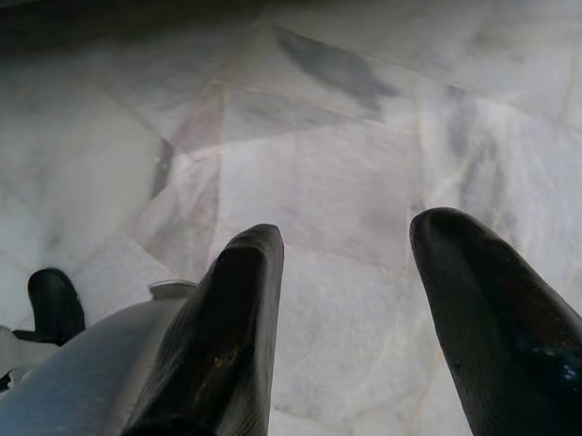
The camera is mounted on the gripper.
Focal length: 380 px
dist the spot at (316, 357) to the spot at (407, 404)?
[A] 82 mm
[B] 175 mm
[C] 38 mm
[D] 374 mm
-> [B] 175 mm
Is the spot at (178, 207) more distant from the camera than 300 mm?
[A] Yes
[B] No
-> [A] Yes
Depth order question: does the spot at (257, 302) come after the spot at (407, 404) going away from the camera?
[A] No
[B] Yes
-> [A] No
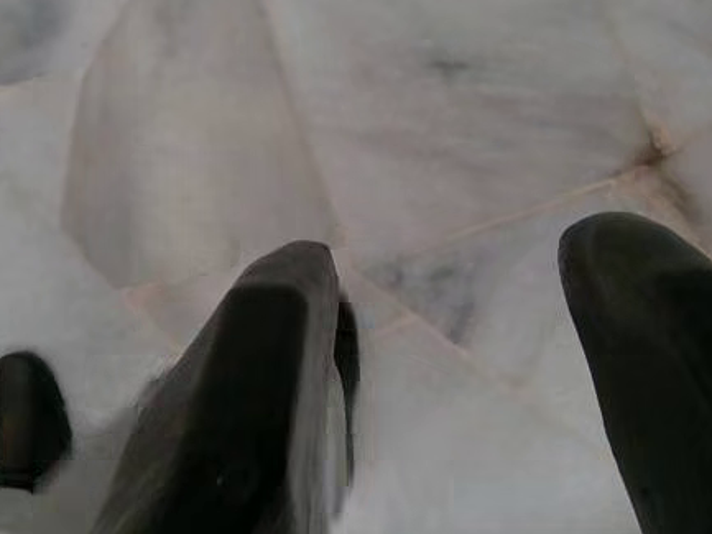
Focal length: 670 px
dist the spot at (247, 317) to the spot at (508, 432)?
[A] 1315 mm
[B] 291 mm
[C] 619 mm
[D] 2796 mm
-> [C] 619 mm
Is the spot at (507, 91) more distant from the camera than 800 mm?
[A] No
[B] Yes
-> [A] No
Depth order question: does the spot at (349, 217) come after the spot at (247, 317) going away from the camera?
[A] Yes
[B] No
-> [A] Yes
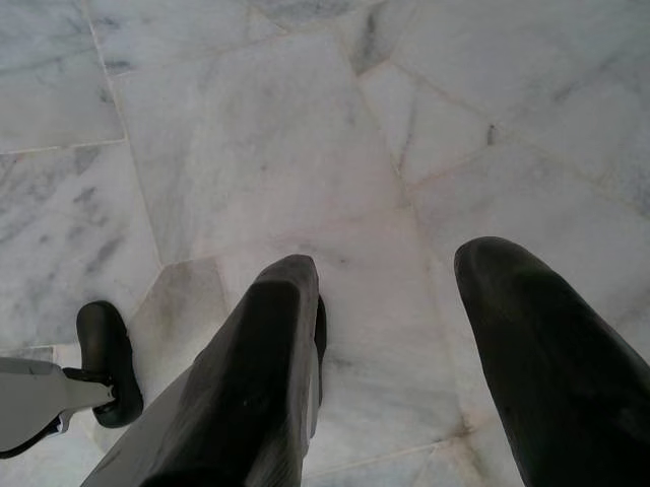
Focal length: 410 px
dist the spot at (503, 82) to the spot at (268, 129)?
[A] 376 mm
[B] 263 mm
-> [A] 376 mm
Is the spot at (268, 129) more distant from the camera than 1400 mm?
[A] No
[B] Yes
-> [A] No
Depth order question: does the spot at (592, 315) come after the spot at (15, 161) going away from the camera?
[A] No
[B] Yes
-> [A] No
